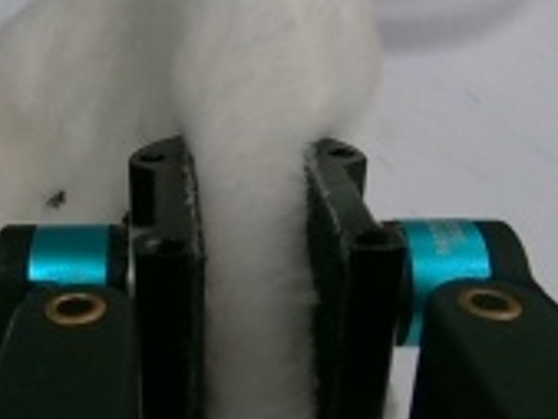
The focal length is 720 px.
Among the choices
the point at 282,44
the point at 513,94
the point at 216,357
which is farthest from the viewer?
the point at 513,94

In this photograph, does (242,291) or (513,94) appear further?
(513,94)

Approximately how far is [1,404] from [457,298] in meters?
0.048

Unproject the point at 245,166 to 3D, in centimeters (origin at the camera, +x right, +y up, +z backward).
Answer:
(-0.5, 0.6, -10.5)

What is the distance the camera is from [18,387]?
0.196 feet

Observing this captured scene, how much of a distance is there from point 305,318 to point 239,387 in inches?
0.50

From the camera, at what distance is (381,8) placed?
27.4 cm

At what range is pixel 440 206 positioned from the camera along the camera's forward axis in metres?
0.224

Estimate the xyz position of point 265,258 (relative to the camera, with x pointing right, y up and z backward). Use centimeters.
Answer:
(-0.2, -0.7, -9.9)

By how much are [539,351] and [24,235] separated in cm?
6.0

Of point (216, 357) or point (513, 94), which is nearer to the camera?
point (216, 357)

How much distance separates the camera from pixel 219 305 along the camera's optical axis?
96mm

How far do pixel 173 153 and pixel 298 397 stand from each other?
39mm

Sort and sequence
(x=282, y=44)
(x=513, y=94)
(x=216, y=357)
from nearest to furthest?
(x=216, y=357), (x=282, y=44), (x=513, y=94)

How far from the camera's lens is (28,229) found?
89 millimetres

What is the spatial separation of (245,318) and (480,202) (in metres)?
0.147

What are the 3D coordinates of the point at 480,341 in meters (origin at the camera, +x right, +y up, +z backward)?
(0.019, -0.013, -0.073)

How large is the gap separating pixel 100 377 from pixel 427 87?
221 millimetres

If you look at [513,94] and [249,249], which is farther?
[513,94]

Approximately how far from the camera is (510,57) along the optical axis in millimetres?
281

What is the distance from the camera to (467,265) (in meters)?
0.090

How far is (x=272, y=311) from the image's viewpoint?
0.097m

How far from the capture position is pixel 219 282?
9.7cm
